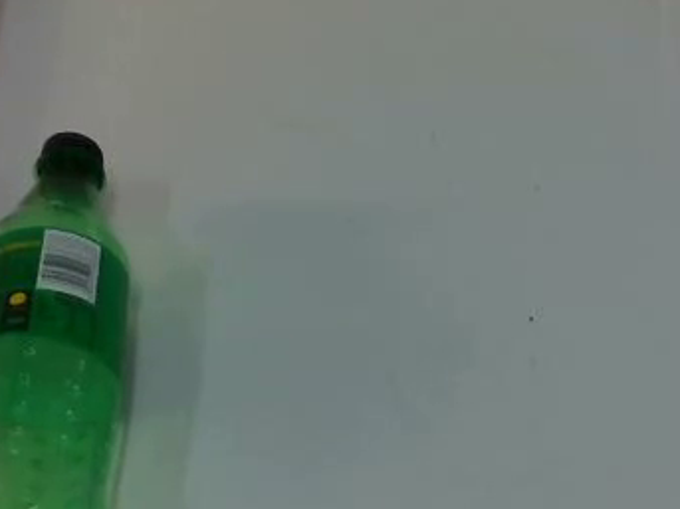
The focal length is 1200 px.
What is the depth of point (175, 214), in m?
0.587
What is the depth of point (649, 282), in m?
0.543
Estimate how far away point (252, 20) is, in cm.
68.9
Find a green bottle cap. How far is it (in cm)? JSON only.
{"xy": [70, 153], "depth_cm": 56.0}
